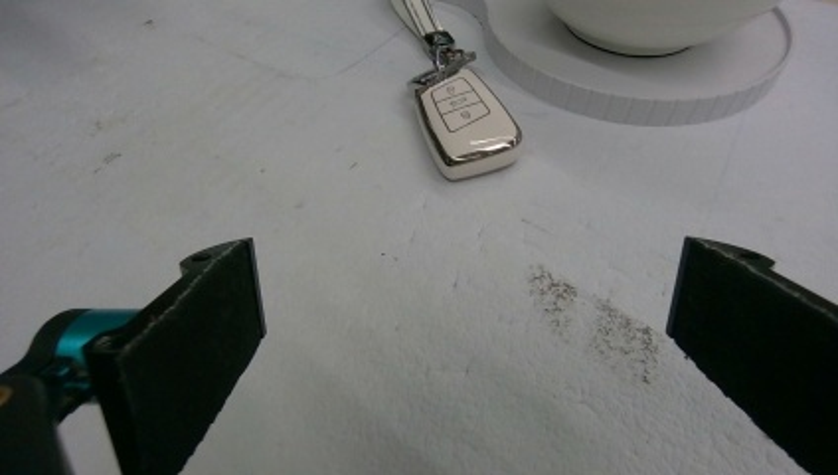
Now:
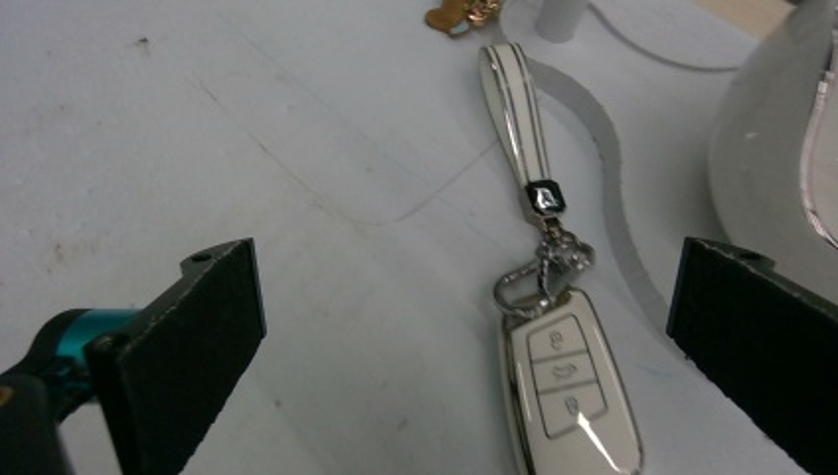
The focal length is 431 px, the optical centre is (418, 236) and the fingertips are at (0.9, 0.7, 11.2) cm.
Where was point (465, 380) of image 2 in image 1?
[396, 137]
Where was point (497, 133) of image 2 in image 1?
[403, 22]
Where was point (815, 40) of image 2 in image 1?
out of view
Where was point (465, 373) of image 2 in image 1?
[395, 134]
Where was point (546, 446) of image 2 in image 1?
[450, 136]
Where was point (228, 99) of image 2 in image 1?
[212, 38]
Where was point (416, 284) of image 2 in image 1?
[354, 99]
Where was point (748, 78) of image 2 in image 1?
out of view
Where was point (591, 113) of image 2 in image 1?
out of view
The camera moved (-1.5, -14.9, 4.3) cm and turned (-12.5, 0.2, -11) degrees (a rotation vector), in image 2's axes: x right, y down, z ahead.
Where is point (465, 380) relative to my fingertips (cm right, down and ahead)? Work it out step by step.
Same point in image 1: (396, 137)
Lens distortion: small
Corrected for the turn = (396, 137) rotated by (12.5, -0.2, 11) degrees = (423, 29)
Disparity in y = 29 - 380 = -351 px
Pixels from centre = 29 - 236 = -207 px
Depth = (focal length * move down - pixels from centre * move ahead) / disparity = (431 * (-14.9) - (-207) * 4.3) / (-351) = (-6421.9 - (-890.1)) / (-351) = -5531.8 / (-351) = 15.8 cm
Right of the camera = (x - centre x) * depth / focal length = (465 - 418) * 15.8 / 431 = 1.7 cm
Down from the camera = (y - centre y) * depth / focal length = (380 - 236) * 15.8 / 431 = 5.3 cm
Offset = (right, down, depth) - fingertips = (1.7, 5.3, 15.8) - (0.9, 0.7, 11.2) = (0.8, 4.6, 4.6) cm
Would the fingertips close on that exact spot? no
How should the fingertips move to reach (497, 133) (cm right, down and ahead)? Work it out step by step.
Same point in image 1: (403, 22)
Lens distortion: small
Corrected for the turn = (403, 22) rotated by (12.5, -0.2, 11) degrees = (456, -110)
Disparity in y = -110 - 133 = -243 px
Pixels from centre = -110 - 236 = -346 px
Depth = (focal length * move down - pixels from centre * move ahead) / disparity = (431 * (-14.9) - (-346) * 4.3) / (-243) = (-6421.9 - (-1487.8)) / (-243) = -4934.1 / (-243) = 20.3 cm
Right of the camera = (x - centre x) * depth / focal length = (497 - 418) * 20.3 / 431 = 3.7 cm
Down from the camera = (y - centre y) * depth / focal length = (133 - 236) * 20.3 / 431 = -4.9 cm
Offset = (right, down, depth) - fingertips = (3.7, -4.9, 20.3) - (0.9, 0.7, 11.2) = (2.8, -5.6, 9.1) cm
Would the fingertips close on that exact spot? no
